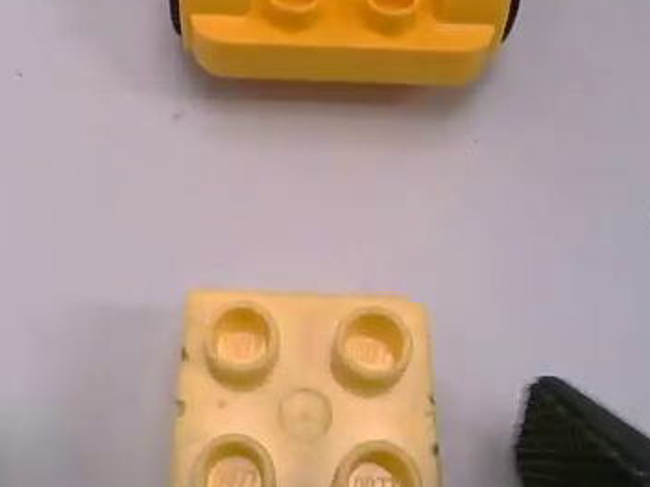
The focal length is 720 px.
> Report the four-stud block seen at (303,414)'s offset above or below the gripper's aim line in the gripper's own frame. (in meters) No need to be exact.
up 0.01 m
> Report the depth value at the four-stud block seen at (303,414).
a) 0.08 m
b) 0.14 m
a) 0.08 m
